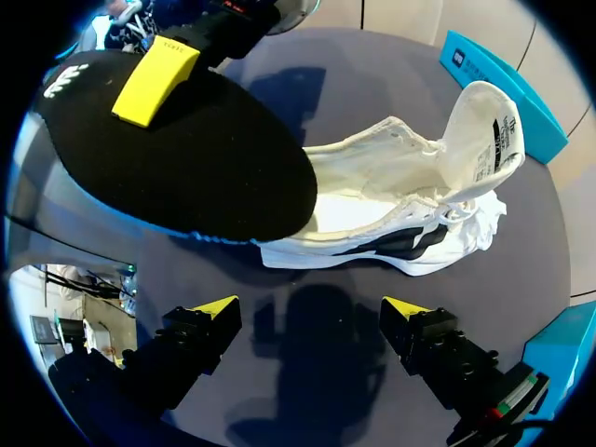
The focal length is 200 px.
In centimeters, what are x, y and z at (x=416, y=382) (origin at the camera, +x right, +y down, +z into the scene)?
(12.1, 17.6, 14.8)

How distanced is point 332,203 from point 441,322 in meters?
0.139

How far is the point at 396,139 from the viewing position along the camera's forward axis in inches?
4.48

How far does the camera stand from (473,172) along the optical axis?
0.099 m

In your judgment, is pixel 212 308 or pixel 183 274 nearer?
pixel 212 308

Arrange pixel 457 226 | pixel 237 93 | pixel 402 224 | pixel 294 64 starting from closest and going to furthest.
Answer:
pixel 237 93 < pixel 402 224 < pixel 457 226 < pixel 294 64

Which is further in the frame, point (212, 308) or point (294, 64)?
point (294, 64)

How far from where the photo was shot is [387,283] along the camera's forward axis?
0.615 ft

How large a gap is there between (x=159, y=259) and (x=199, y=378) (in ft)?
0.563

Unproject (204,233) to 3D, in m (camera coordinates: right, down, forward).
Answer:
(-0.038, 0.002, 0.063)

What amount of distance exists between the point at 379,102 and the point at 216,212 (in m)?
0.325

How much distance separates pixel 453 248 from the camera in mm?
150

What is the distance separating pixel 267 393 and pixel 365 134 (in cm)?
26.5

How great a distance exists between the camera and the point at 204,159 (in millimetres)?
65

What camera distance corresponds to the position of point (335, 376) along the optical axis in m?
0.162

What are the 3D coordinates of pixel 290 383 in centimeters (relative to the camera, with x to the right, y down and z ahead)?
(-2.3, 16.6, 16.2)

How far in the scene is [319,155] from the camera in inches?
5.36

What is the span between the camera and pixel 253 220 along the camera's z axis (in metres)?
0.079

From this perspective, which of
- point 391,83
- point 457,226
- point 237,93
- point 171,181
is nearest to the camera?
point 171,181

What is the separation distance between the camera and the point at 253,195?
0.081m

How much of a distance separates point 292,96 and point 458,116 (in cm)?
28.5

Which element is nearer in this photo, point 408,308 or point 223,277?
point 408,308

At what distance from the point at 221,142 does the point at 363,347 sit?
0.683ft
